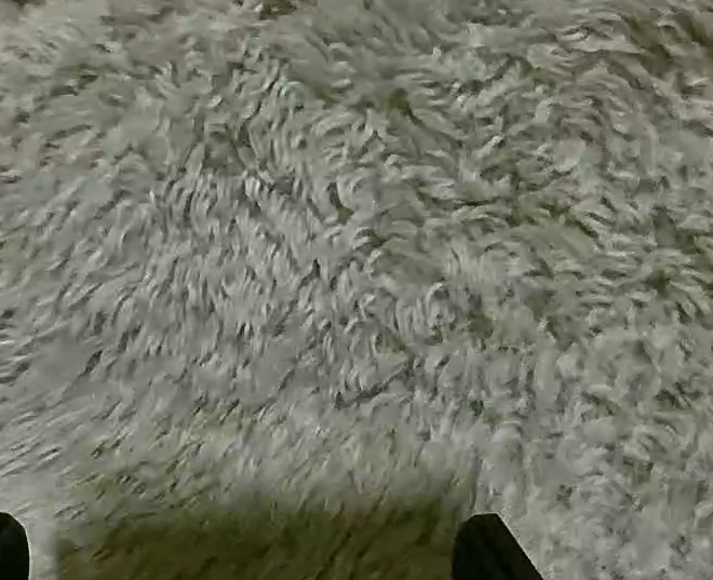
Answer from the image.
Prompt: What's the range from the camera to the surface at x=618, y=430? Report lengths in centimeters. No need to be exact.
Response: about 11 cm

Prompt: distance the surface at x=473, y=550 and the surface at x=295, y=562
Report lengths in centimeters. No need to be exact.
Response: about 4 cm

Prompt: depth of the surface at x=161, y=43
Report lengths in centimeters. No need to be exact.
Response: about 11 cm

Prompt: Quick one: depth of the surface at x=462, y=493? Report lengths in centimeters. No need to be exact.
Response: about 11 cm

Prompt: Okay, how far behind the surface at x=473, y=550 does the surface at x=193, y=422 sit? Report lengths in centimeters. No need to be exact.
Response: about 2 cm

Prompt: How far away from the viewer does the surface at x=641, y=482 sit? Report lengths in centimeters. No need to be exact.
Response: about 11 cm

